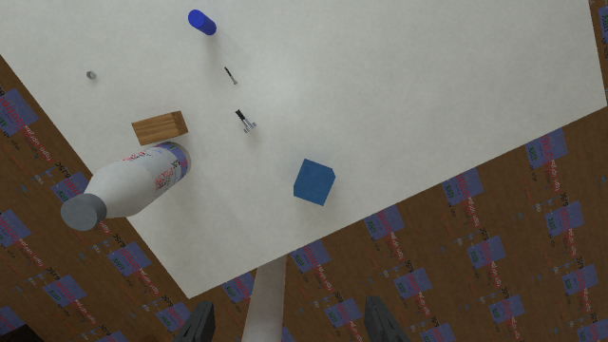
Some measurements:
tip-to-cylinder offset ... left: 4 inches / up: 7 inches / forward: 10 inches
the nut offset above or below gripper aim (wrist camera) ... up: 5 inches
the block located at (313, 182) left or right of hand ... right
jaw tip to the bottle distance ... 9 inches
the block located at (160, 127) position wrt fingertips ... left: 7 inches / up: 2 inches / forward: 11 inches
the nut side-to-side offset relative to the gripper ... left: 11 inches
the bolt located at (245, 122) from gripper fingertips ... 12 inches
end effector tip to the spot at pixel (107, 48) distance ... 16 inches
